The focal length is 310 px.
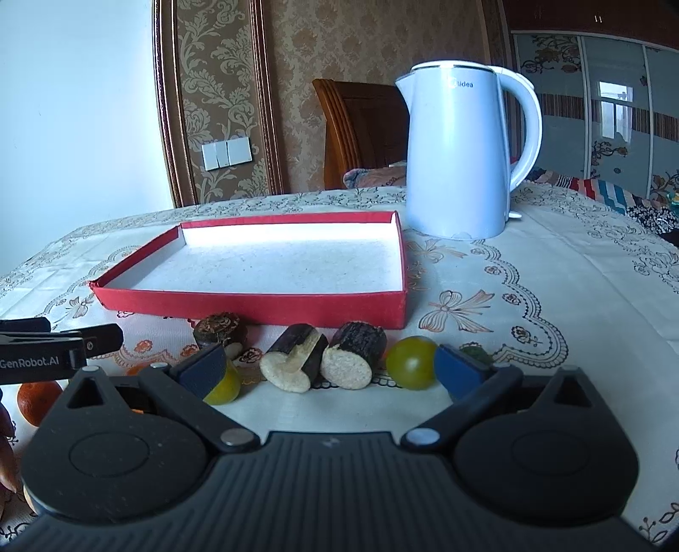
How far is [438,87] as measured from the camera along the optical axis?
331mm

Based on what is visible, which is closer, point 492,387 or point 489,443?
point 489,443

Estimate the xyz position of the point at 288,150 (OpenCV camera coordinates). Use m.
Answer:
(-0.163, -0.472, 1.204)

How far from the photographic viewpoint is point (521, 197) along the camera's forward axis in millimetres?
546

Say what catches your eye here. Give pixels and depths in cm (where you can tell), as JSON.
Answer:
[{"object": "orange fruit", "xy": [38, 401]}, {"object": "empty red tray", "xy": [255, 307], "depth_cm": 24.3}, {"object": "pale blue electric kettle", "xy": [458, 157], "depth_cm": 35.5}]

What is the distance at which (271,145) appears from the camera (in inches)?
43.31

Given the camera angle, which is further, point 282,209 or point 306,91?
point 306,91

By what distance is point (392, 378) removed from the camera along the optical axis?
0.18 m

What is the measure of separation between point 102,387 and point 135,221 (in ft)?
2.46

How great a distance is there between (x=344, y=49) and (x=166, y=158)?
3.124ft

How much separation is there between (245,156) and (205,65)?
0.37m

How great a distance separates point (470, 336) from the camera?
0.706ft

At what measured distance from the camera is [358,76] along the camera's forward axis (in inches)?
51.42

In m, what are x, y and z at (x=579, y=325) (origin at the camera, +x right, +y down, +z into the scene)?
(0.210, 0.048, 0.201)

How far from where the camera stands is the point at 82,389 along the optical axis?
6.3 centimetres

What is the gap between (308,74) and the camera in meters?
1.15

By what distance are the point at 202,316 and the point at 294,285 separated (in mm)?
95

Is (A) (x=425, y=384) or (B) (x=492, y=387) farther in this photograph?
(A) (x=425, y=384)
